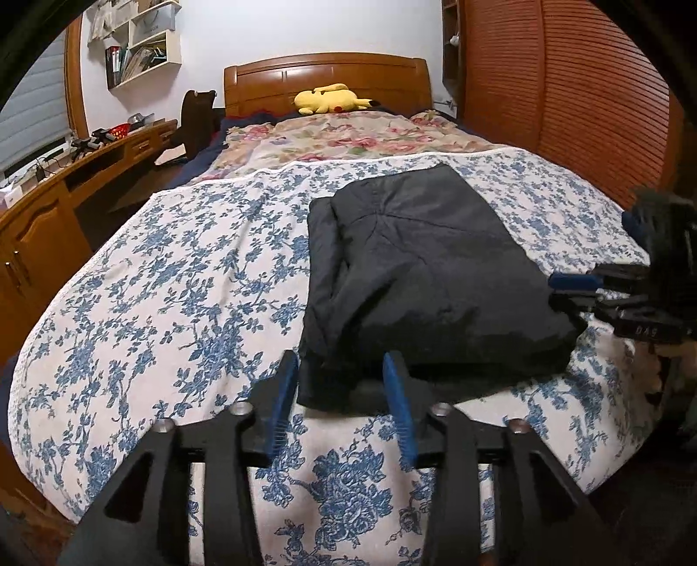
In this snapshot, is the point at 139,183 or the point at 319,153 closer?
the point at 319,153

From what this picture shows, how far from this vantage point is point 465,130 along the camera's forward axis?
3.770ft

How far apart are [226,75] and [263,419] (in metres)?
2.002

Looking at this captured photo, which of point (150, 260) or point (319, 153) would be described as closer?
point (150, 260)

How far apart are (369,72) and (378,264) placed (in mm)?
1861

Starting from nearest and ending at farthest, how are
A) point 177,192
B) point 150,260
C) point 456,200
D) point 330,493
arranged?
1. point 330,493
2. point 456,200
3. point 150,260
4. point 177,192

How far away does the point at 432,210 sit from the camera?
0.907 feet

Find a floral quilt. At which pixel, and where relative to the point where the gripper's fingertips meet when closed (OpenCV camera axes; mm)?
(349, 144), offset (24, -575, 737)

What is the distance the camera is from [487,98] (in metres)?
1.044

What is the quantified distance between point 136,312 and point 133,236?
0.925 ft

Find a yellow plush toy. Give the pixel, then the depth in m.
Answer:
[331,98], 1.282 m

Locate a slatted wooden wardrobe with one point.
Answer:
(566,100)

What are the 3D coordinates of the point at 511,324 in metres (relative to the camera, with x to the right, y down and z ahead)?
(0.112, 0.020, 0.153)

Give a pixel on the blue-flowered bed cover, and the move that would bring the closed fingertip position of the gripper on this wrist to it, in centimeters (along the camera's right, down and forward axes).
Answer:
(174,305), offset (-19.9, -2.2, 14.7)

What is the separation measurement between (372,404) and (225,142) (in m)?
1.397

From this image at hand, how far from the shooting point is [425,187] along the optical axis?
12.16 inches

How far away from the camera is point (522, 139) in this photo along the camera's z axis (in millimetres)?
910

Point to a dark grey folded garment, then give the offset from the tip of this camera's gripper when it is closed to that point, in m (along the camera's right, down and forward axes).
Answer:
(427, 279), offset (0.055, -0.044, 0.037)

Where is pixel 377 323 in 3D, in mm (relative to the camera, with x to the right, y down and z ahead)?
(20, 17, 153)

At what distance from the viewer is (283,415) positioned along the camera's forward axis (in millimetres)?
81

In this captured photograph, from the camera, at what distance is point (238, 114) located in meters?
1.365

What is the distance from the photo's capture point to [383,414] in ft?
0.564
